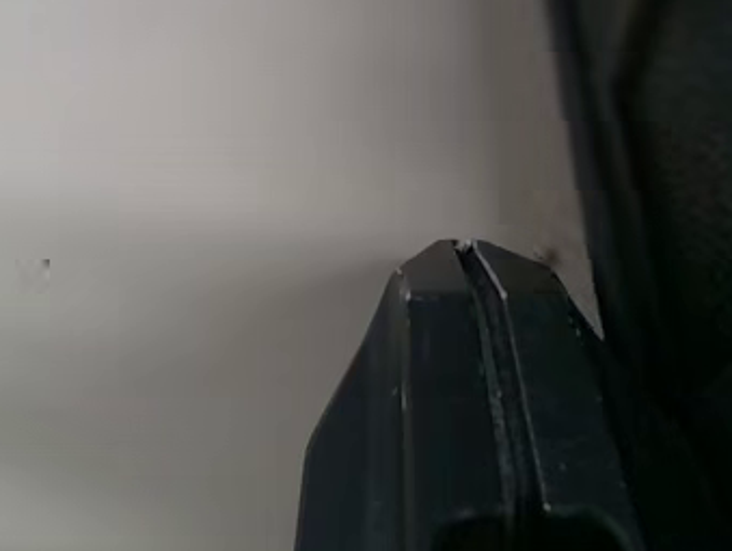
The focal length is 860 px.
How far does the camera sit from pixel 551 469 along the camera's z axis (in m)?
0.06

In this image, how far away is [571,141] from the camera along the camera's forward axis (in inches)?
3.51

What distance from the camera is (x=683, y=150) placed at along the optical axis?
69mm

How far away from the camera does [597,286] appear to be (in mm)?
86

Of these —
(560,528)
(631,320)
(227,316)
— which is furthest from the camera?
(227,316)

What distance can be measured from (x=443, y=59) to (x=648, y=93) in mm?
42

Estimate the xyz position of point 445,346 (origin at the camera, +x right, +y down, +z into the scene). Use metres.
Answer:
(0.006, 0.006, 0.069)

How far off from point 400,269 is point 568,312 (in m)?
0.02

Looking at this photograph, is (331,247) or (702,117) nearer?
(702,117)

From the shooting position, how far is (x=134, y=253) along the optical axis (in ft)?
0.36

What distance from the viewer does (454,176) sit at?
10.3cm

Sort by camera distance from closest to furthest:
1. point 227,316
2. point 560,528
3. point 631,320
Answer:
point 560,528 < point 631,320 < point 227,316

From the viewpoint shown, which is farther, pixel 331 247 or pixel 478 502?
pixel 331 247

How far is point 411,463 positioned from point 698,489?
0.02 meters

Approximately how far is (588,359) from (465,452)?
0.044 feet

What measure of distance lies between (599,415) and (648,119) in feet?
0.09

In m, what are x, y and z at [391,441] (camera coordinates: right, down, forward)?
(0.002, 0.012, 0.065)

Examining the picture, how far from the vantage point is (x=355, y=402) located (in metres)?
0.07

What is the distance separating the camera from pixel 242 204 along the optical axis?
0.11 metres

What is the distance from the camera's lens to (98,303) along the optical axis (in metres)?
0.11

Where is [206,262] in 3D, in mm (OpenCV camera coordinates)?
(-20, -2, 106)

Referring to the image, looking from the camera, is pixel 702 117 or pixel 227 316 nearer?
pixel 702 117
